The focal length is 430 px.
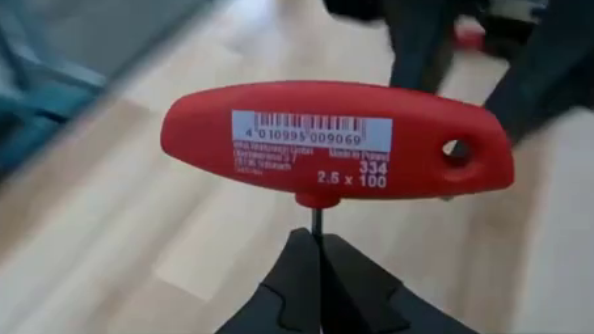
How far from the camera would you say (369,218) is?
9.72 inches

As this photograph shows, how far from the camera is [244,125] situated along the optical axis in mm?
91

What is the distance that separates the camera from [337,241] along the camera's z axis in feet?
0.316

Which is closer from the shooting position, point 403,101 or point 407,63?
point 403,101

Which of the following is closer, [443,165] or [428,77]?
[443,165]

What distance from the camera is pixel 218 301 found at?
8.62 inches

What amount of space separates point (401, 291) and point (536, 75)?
10.1 cm

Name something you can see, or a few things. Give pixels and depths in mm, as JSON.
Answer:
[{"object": "red T-handle hex key", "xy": [335, 143], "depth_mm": 87}]

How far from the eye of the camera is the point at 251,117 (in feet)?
0.297

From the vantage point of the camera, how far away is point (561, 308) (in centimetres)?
20.4

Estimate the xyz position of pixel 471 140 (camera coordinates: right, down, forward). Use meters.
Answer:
(0.035, -0.005, 0.086)

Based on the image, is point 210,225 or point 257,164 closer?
point 257,164

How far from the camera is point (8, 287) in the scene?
23.4cm

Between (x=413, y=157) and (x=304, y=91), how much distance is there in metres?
0.026

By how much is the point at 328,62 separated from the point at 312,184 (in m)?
0.278

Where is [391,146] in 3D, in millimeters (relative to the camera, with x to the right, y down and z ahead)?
(19, -4, 86)

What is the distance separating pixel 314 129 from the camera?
88 millimetres
